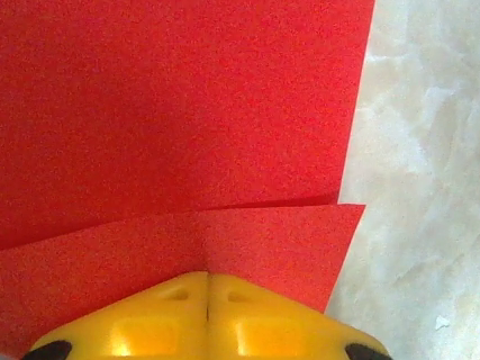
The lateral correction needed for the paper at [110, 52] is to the left.
